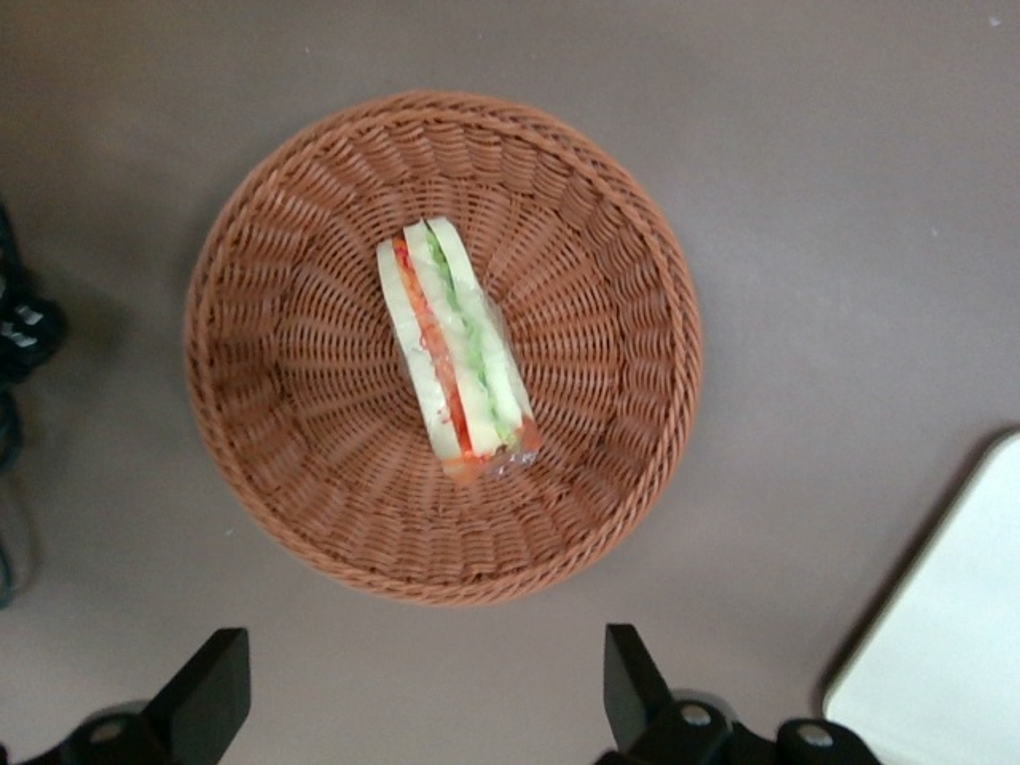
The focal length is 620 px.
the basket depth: 381mm
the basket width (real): 291mm
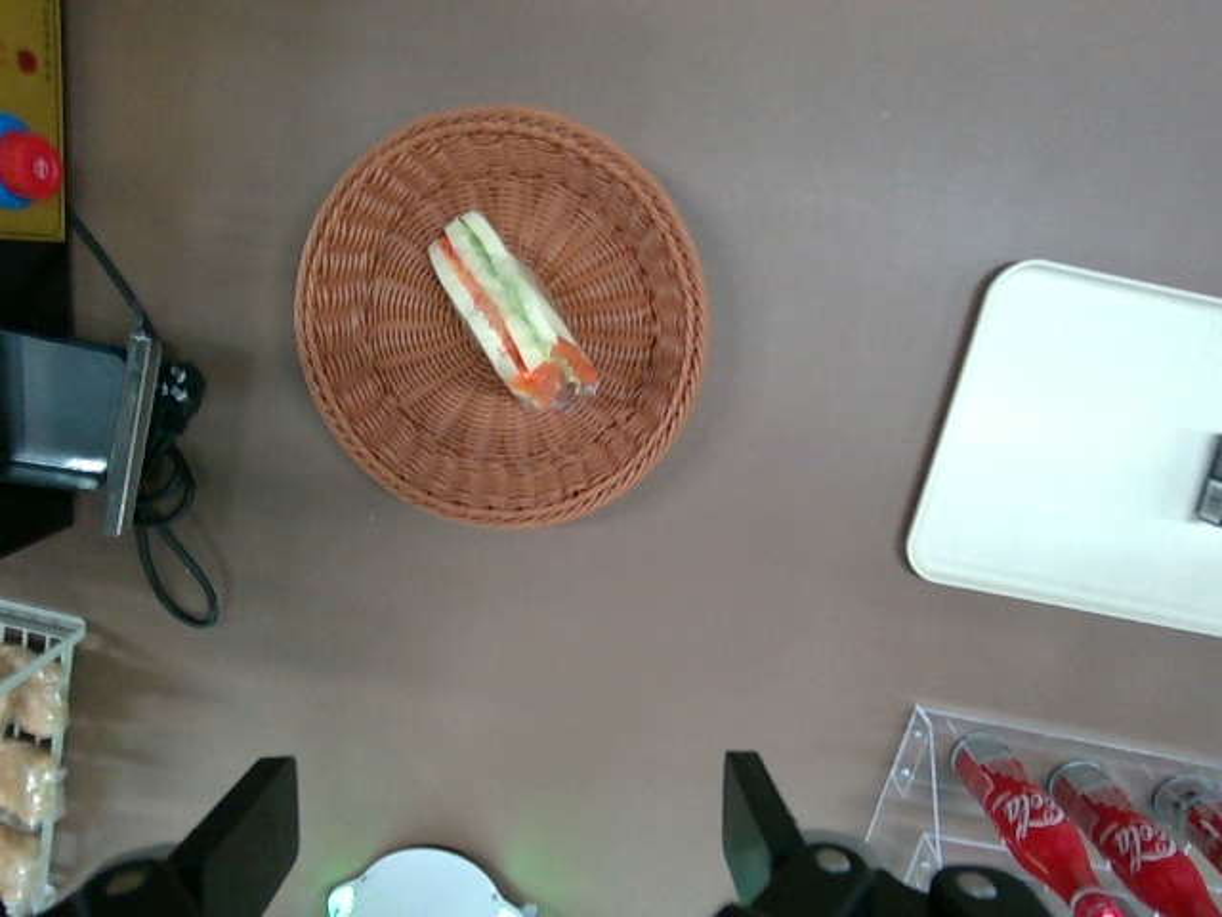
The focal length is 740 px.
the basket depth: 573mm
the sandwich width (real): 51mm
